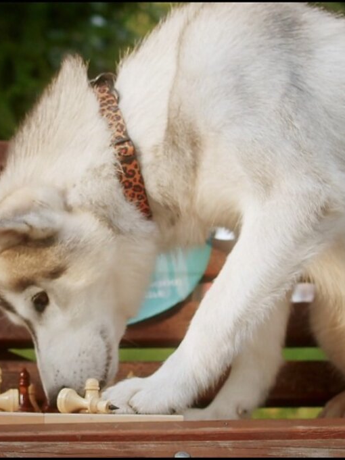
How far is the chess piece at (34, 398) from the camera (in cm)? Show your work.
Endpoints: (29, 384), (38, 412)
Physical span ≈ 8.0 cm
Span in the image = sqrt((38 - 29)^2 + (412 - 384)^2) = 29 px
Focal length ≈ 1030 px
Depth = focal length * physical span / span in the image = 1030 * 8.0 / 29 = 284.1 cm
